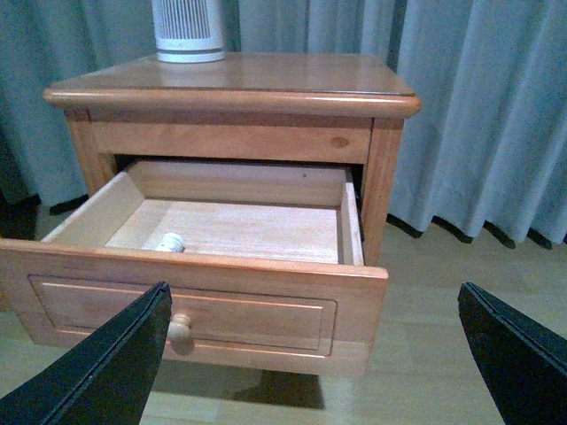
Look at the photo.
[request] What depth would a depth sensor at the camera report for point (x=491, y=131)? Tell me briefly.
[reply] Point (x=491, y=131) lies at roughly 89.4 centimeters from the camera.
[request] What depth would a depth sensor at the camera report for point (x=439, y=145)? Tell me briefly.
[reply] Point (x=439, y=145) lies at roughly 89.6 centimeters from the camera.
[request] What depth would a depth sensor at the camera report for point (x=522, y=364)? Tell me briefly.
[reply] Point (x=522, y=364) lies at roughly 7.8 centimeters from the camera.
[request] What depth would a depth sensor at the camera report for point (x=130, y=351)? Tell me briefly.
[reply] Point (x=130, y=351) lies at roughly 7.8 centimeters from the camera.
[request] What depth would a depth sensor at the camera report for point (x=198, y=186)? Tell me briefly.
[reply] Point (x=198, y=186) lies at roughly 53.4 centimeters from the camera.
